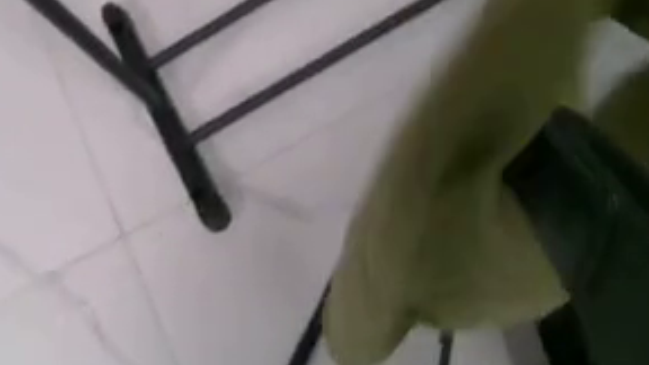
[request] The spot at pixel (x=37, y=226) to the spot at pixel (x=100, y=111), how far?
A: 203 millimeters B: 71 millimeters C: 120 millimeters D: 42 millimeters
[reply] A
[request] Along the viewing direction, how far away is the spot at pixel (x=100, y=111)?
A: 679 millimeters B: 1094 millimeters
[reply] B
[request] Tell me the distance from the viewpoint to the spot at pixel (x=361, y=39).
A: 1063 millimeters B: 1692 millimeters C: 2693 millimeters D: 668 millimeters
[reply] A
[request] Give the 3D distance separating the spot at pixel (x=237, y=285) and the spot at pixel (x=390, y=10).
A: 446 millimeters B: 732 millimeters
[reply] A
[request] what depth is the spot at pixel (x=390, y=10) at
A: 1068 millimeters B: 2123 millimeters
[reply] A
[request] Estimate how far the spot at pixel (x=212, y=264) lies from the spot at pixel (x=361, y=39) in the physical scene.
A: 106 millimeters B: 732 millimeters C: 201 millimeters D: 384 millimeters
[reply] D
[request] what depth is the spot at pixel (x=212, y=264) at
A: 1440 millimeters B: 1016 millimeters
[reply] B
